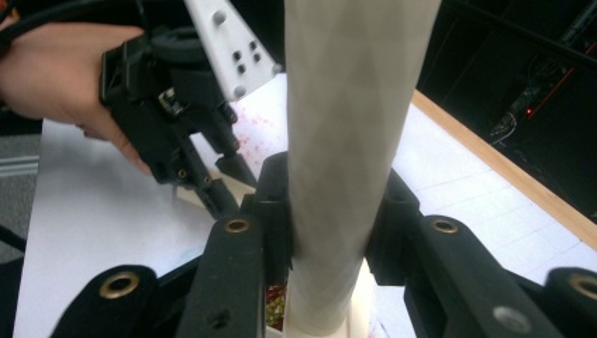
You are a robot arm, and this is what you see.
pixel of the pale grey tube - (348, 134)
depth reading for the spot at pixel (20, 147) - 116 centimeters.
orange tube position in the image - Orange tube not visible.
